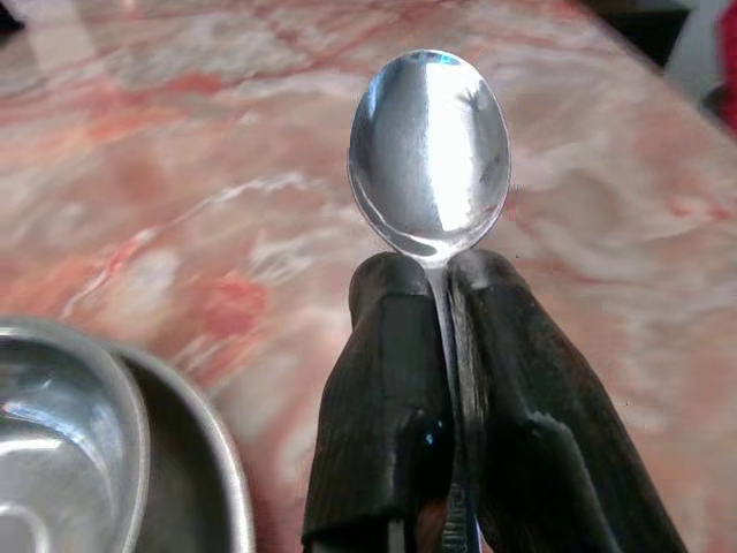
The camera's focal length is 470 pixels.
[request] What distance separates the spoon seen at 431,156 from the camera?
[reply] 12 cm
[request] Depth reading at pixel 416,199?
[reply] 12 cm
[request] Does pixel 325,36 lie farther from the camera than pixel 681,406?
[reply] yes
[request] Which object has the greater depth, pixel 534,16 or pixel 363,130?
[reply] pixel 534,16
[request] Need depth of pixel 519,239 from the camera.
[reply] 27 cm
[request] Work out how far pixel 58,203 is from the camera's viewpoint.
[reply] 30 cm
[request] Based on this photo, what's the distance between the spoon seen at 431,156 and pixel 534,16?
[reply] 53 cm
